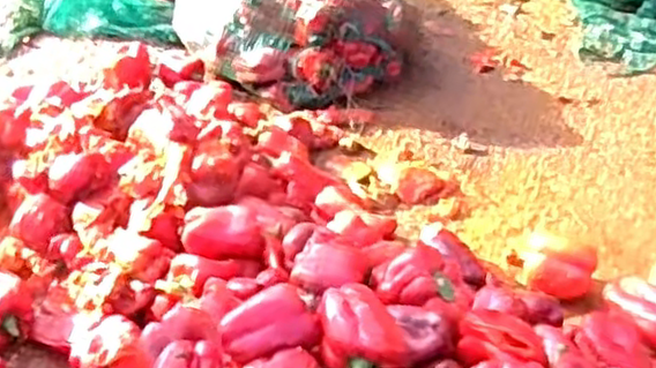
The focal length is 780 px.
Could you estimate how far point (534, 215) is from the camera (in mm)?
1080

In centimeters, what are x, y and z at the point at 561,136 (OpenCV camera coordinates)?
(34.8, -7.2, 118.5)

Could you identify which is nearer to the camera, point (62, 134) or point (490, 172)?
point (62, 134)

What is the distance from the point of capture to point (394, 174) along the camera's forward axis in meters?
1.12

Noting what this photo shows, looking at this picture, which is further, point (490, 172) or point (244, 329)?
point (490, 172)

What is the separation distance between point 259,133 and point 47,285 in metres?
0.36

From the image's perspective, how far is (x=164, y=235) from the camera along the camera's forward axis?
36.14 inches

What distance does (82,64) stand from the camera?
1.35 metres

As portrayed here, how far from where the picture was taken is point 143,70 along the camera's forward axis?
123.8 cm

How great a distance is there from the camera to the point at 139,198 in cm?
94.1

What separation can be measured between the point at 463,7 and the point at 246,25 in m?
0.46

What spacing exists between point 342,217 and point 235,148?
6.93 inches

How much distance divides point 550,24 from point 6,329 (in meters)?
1.02

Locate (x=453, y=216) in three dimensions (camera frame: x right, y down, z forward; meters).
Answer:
(0.170, 0.043, 1.079)

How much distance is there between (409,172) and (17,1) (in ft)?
2.83

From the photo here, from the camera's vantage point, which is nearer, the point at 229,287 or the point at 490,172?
the point at 229,287

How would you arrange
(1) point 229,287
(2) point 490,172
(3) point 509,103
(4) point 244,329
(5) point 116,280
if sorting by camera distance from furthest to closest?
(3) point 509,103 → (2) point 490,172 → (5) point 116,280 → (1) point 229,287 → (4) point 244,329

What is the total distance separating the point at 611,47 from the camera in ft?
4.29

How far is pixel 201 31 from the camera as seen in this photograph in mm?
1297

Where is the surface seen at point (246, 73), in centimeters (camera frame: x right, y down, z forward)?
(-13.1, -17.8, 123.3)

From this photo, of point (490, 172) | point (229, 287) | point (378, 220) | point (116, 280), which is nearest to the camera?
point (229, 287)

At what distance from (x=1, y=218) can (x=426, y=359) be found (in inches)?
25.84

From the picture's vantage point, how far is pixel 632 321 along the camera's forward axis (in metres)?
0.88
